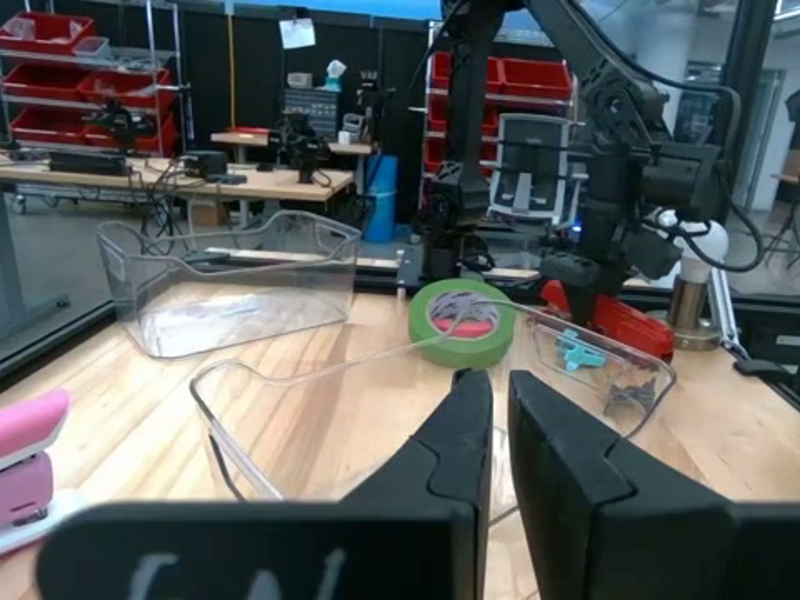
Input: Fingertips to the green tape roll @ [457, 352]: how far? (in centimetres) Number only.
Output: 43.7
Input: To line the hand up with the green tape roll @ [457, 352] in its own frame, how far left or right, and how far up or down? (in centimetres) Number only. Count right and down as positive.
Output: [-0.7, 17.6]
